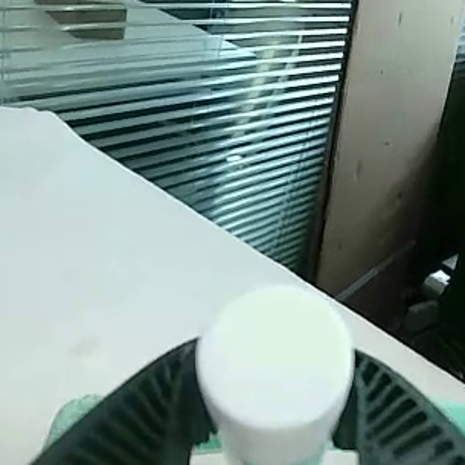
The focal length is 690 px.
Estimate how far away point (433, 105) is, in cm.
167.7
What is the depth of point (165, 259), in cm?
59.3
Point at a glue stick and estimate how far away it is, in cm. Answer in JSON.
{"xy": [273, 368], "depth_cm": 11.9}
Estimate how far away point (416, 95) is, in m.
1.574
